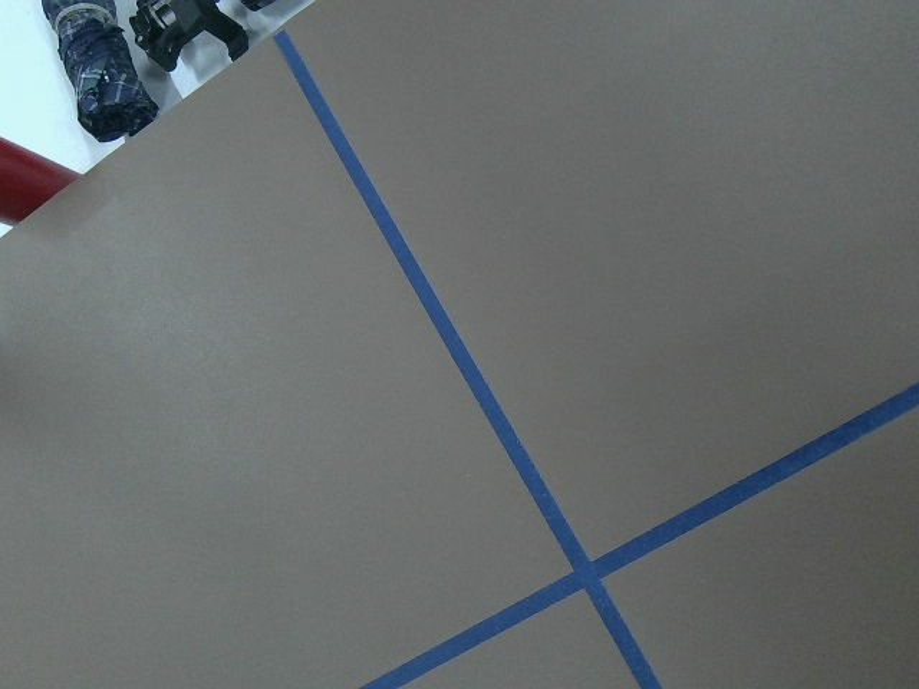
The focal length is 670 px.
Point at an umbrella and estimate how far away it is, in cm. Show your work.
Pixel: (117, 106)
Edges: (68, 73), (128, 54)
Span in the image = √((128 - 68)² + (73 - 54)²) = 63 px
Actual span ≈ 5.0 cm
Distance = focal length × actual span / span in the image = 670 × 5.0 / 63 = 53.2 cm
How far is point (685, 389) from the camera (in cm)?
36.4
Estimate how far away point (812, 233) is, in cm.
35.7
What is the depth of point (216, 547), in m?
0.423
